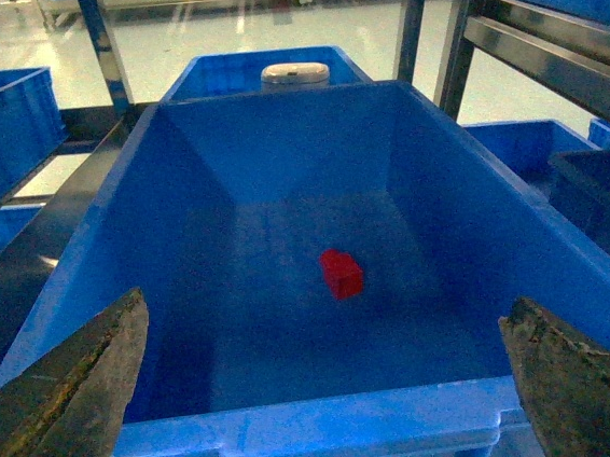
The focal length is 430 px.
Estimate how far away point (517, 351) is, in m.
0.095
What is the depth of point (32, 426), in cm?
6.1
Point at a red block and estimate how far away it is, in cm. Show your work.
Location: (343, 273)
Opposite edges: (333, 249), (352, 296)
Apparent span = √((352 - 333)² + (296 - 249)²) = 51 px
Real span ≈ 5.9 cm
Depth = focal length · real span / apparent span = 430 · 5.9 / 51 = 49.7 cm
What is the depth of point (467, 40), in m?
0.914
